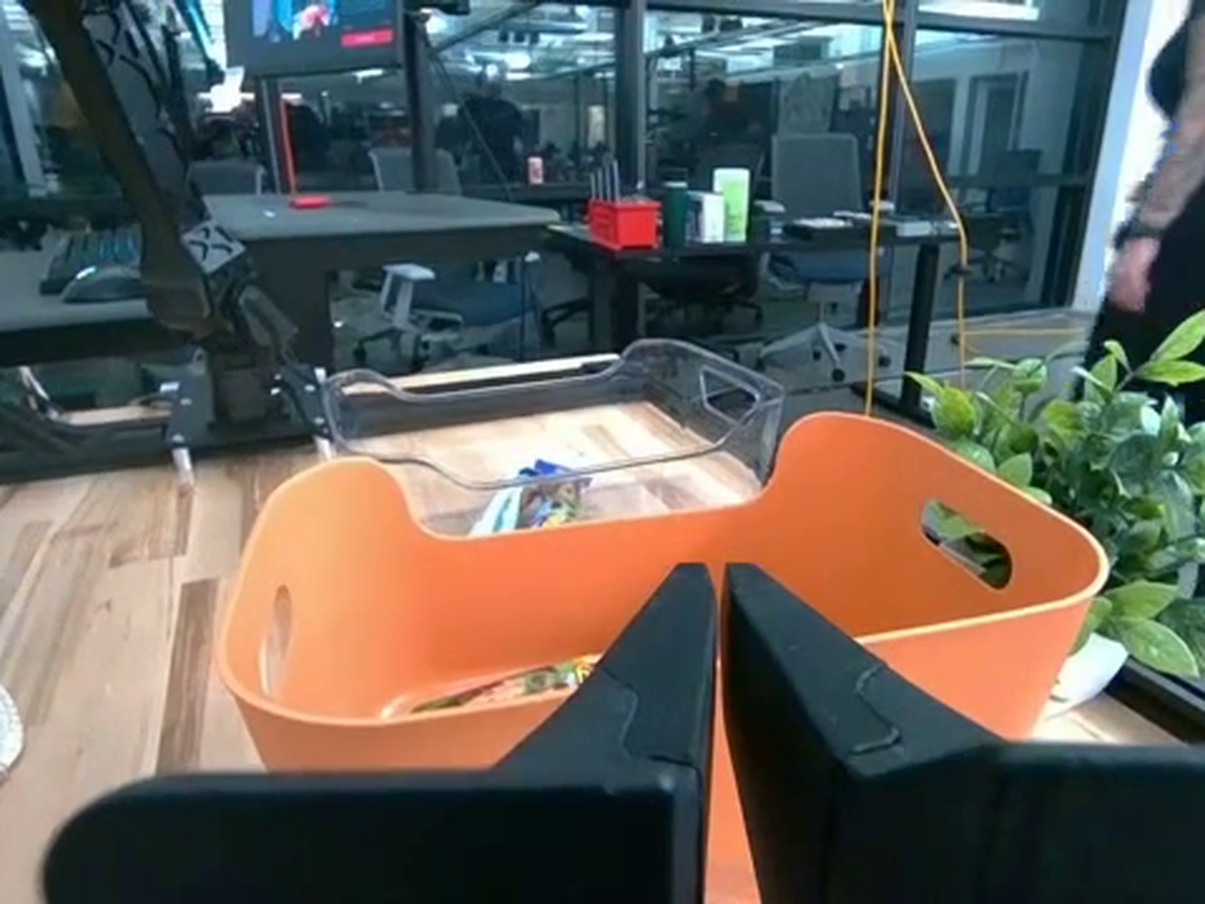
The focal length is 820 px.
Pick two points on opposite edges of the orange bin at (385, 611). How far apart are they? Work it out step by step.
Actual size: about 27.5 cm
Edge pixels: (226, 611), (1106, 566)
Size in pixels = sqrt((1106 - 226)^2 + (611 - 566)^2) = 881 px
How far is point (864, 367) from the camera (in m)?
3.594
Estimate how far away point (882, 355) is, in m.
3.622
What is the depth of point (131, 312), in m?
1.001
